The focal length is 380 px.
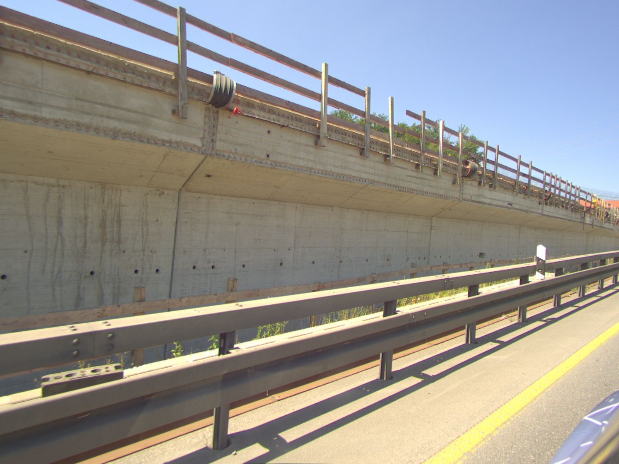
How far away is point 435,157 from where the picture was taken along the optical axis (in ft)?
40.5

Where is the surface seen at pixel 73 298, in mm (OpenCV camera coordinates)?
(-3905, 1054, 6153)

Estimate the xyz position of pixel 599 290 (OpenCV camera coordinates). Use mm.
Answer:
(7347, 1439, 10208)

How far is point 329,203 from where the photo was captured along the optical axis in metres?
10.3

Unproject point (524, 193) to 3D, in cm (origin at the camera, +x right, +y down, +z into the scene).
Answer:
(998, -173, 1841)

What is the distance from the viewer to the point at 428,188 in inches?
474

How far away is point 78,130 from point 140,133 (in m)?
0.88

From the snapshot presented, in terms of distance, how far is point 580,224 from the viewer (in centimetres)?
2916

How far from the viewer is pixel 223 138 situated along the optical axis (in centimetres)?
687

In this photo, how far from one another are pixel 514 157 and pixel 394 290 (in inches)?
339

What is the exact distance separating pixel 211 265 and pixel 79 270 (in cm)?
251

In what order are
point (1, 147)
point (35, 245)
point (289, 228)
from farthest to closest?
1. point (289, 228)
2. point (35, 245)
3. point (1, 147)

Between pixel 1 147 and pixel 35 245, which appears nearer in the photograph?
pixel 1 147

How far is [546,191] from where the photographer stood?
66.8 feet

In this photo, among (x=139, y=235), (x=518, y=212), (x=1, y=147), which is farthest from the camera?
(x=518, y=212)

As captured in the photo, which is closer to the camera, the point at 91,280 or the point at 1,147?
the point at 1,147

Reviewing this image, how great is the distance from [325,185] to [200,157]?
3.42m

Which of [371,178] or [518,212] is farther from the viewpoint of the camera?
[518,212]

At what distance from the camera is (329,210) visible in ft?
34.2

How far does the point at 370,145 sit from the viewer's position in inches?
383

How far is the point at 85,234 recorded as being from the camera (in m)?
6.24

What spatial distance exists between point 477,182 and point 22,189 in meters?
13.9

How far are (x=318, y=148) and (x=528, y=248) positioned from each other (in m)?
18.7
